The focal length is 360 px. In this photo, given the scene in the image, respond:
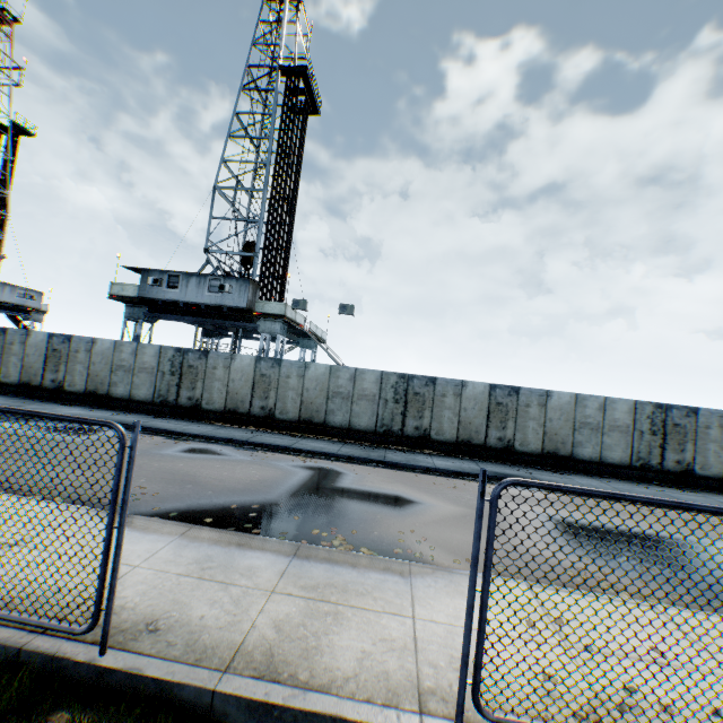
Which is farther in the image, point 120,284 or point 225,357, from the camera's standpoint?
point 120,284

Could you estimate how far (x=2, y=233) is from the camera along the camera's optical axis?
125 ft

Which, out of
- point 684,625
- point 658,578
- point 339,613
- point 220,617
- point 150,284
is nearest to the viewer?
point 220,617

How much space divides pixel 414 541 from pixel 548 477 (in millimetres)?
9250

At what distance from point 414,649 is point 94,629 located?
337 cm

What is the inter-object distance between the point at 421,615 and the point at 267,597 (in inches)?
78.2

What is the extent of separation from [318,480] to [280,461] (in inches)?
89.6

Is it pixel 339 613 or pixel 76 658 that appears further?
pixel 339 613

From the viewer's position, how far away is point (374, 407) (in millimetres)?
16719

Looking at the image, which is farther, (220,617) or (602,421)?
(602,421)

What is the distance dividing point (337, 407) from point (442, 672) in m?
13.4

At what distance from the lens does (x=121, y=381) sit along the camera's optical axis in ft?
59.1

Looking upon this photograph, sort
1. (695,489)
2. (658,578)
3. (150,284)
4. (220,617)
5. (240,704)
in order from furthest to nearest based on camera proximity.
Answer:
1. (150,284)
2. (695,489)
3. (658,578)
4. (220,617)
5. (240,704)

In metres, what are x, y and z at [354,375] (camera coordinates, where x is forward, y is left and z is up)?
(16.89, 0.34, -0.66)

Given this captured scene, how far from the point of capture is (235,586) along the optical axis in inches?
186

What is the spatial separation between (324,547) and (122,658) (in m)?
3.17

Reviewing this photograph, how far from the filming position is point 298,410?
17.0 metres

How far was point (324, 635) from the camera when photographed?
4043mm

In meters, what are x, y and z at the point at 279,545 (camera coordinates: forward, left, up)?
(6.01, 1.36, -3.05)

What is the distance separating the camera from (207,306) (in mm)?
22078

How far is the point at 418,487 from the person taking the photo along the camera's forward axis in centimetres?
1117

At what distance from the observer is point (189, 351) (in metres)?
17.8

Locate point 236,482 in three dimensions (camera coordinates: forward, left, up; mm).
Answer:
(9547, 3297, -3207)
